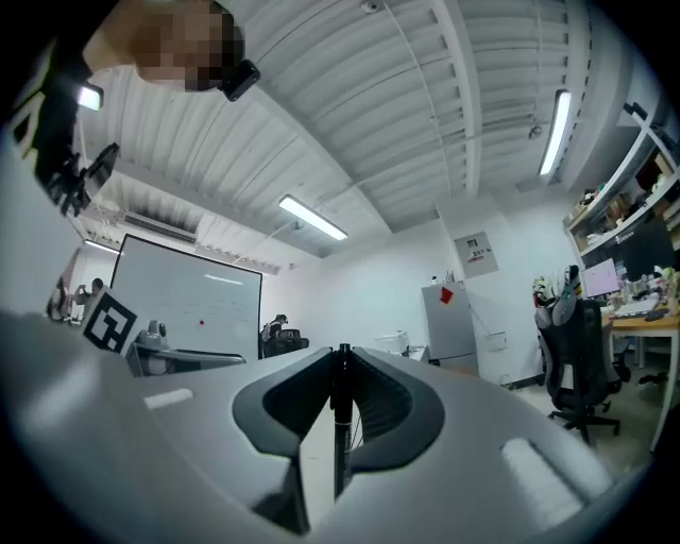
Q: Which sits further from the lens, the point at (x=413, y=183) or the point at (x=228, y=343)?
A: The point at (x=413, y=183).
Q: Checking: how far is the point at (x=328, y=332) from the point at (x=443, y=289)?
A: 2.29 metres.
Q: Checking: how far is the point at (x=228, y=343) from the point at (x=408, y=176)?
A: 2.64 metres.
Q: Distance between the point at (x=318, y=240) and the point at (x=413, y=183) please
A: 2.11 metres.
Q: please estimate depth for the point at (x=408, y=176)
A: 1.83 metres.
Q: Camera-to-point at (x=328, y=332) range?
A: 3.11 metres.
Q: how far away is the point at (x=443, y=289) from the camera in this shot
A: 1.62 metres.
